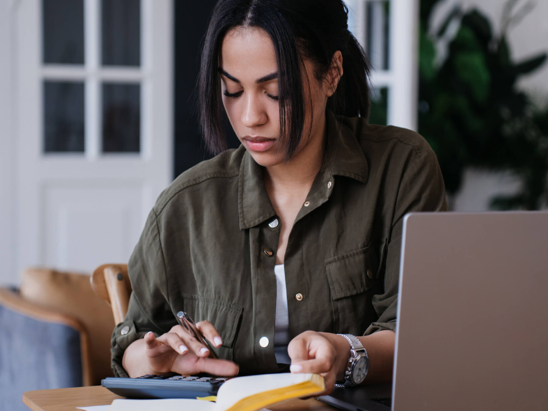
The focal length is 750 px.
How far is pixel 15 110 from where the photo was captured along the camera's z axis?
3306mm

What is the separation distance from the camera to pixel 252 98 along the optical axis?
3.90ft

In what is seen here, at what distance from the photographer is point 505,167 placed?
4.66 meters

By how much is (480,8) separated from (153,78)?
242cm

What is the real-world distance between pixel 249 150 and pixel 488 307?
57 centimetres

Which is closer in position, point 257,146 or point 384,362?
point 384,362

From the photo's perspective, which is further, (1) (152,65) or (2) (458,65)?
(2) (458,65)

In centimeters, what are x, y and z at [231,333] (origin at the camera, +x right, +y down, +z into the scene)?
(-7, 22, 127)

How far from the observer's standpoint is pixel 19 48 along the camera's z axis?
10.8 feet

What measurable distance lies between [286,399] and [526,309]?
0.91 ft

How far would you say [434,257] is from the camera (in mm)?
766

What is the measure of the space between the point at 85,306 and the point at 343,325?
3.74ft

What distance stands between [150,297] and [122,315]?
6.7 inches

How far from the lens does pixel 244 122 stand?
1.20 meters

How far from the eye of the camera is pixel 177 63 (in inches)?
155

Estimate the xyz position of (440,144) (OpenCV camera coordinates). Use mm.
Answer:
(991, -361, 4455)

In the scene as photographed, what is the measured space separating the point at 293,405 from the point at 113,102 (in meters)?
2.79

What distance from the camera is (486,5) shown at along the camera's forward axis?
191 inches

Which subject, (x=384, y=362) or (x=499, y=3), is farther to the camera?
(x=499, y=3)

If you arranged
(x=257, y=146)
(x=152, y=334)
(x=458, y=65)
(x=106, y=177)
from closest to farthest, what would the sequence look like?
(x=152, y=334) → (x=257, y=146) → (x=106, y=177) → (x=458, y=65)

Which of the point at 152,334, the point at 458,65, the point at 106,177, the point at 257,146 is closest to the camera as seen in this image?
the point at 152,334

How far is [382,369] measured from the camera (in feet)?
3.39

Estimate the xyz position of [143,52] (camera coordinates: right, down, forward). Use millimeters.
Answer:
(-615, -718, 3543)
